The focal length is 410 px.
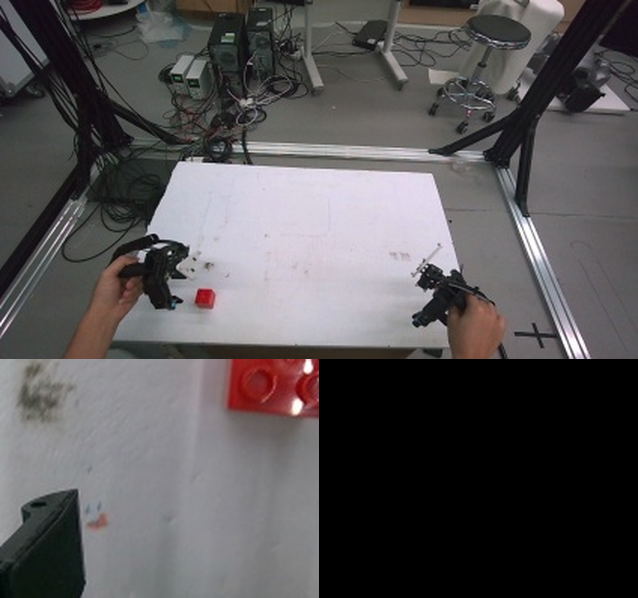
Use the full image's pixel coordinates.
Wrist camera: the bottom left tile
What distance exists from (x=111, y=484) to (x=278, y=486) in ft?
0.210

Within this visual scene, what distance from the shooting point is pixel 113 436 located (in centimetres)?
16.1

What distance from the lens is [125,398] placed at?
159 mm

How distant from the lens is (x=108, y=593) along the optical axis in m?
0.170

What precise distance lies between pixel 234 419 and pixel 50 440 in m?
0.071

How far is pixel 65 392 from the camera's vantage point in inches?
6.36

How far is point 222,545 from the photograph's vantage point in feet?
0.529

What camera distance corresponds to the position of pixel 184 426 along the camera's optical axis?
0.515 ft

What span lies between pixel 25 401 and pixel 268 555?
112 mm

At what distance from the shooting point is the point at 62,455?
165 millimetres

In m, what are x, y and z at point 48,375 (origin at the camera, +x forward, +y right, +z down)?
(0.162, -0.042, -0.039)

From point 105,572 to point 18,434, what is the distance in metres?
0.065

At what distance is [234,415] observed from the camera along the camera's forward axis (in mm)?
154

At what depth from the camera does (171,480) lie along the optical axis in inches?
6.31

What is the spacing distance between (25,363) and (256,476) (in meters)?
0.098

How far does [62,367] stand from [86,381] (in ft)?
0.035

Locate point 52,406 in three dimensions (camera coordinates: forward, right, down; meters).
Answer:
(0.163, -0.041, -0.028)

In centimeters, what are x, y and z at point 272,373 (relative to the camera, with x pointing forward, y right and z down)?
(11.2, 3.1, -2.9)
